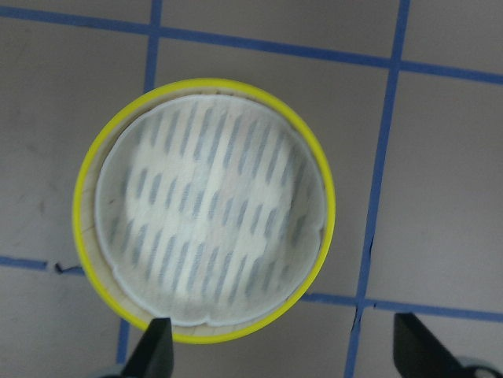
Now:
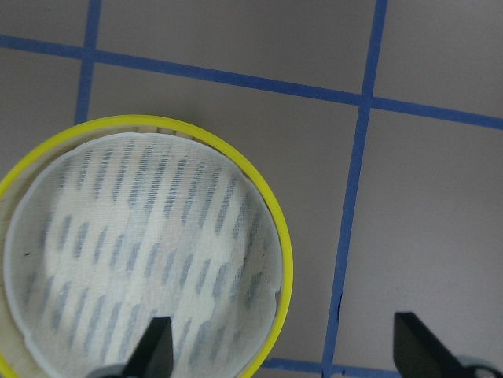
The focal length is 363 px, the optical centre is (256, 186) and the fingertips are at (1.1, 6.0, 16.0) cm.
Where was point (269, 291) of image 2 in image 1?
[313, 230]
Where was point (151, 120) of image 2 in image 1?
[216, 83]
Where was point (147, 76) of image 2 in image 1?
[203, 48]
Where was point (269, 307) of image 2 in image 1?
[313, 243]
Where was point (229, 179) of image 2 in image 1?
[277, 134]
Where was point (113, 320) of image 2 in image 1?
[182, 256]
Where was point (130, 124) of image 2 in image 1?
[196, 87]
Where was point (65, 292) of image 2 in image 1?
[143, 233]
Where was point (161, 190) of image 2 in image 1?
[221, 145]
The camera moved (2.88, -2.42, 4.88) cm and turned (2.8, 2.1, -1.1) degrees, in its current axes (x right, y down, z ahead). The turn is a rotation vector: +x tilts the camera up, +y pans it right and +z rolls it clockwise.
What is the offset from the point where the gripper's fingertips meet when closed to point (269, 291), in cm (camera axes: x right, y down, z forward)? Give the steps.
Same point in image 1: (313, 230)
Lens distortion: small
Without the rotation = (313, 230) rotated by (-2.8, -2.1, 1.1) degrees = (299, 249)
Parallax in y = 249 - 291 = -42 px
Pixels from centre = 249 - 186 = 63 px
Depth = (focal length * move down - pixels from centre * move ahead) / parallax = (363 * (-2.42) - 63 * 4.88) / (-42) = (-878.46 - 307.44) / (-42) = -1185.9 / (-42) = 28.2 cm
Right of the camera = (x - centre x) * depth / focal length = (269 - 256) * 28.2 / 363 = 1.0 cm
Down from the camera = (y - centre y) * depth / focal length = (291 - 186) * 28.2 / 363 = 8.2 cm
From the fingertips = (right, down, depth) - fingertips = (1.0, 8.2, 28.2) - (1.1, 6.0, 16.0) = (-0.1, 2.2, 12.2) cm
Would closing now pinch that exact spot? no
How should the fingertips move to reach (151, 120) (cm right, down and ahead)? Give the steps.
Same point in image 1: (216, 83)
Lens distortion: small
Without the rotation = (216, 83) rotated by (-2.8, -2.1, 1.1) degrees = (205, 101)
Parallax in x = 205 - 151 = 54 px
Pixels from centre = 205 - 256 = -51 px
Depth = (focal length * move right - pixels from centre * move ahead) / parallax = (363 * 2.88 - (-51) * 4.88) / 54 = (1045.44 - (-248.88)) / 54 = 1294.32 / 54 = 24.0 cm
Right of the camera = (x - centre x) * depth / focal length = (151 - 256) * 24.0 / 363 = -6.9 cm
Down from the camera = (y - centre y) * depth / focal length = (120 - 186) * 24.0 / 363 = -4.4 cm
From the fingertips = (right, down, depth) - fingertips = (-6.9, -4.4, 24.0) - (1.1, 6.0, 16.0) = (-8.0, -10.4, 8.0) cm
Would closing now pinch that exact spot? no
